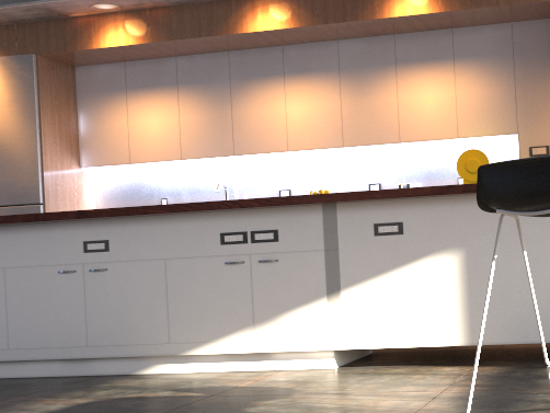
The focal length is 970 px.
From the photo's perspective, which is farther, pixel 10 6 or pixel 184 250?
pixel 10 6

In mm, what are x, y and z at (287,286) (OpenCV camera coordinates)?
(71, 443, 5419)

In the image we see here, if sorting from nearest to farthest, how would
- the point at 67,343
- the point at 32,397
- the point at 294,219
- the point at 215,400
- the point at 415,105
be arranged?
the point at 215,400, the point at 32,397, the point at 294,219, the point at 67,343, the point at 415,105

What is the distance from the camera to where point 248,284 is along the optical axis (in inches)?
217

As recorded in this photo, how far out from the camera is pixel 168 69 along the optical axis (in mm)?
8710

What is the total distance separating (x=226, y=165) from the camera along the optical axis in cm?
874

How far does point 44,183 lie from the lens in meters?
8.46

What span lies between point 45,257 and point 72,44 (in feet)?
9.71

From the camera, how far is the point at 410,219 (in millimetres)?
5187

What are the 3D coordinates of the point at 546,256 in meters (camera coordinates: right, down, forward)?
(1.41, 0.26, 4.92)

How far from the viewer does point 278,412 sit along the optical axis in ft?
12.8

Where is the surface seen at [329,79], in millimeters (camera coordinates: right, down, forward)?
(455, -1060, 8185)

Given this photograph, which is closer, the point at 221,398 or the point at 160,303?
the point at 221,398

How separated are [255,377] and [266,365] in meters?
0.31

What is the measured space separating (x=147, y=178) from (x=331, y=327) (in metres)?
4.06

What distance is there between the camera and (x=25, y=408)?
4.62 metres

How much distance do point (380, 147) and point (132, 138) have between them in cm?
220

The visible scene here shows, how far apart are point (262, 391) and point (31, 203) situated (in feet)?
14.4

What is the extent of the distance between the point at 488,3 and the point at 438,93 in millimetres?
926

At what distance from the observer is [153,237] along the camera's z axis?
5719 millimetres

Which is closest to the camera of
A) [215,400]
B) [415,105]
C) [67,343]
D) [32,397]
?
[215,400]

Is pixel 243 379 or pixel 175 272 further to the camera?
pixel 175 272

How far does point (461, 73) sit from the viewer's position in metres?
7.78
